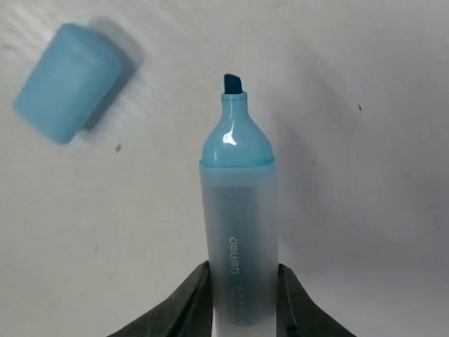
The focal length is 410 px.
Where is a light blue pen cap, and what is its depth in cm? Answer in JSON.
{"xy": [80, 66], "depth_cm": 13.3}
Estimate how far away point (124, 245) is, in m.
0.19
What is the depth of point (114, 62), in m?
0.14
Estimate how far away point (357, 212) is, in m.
0.17
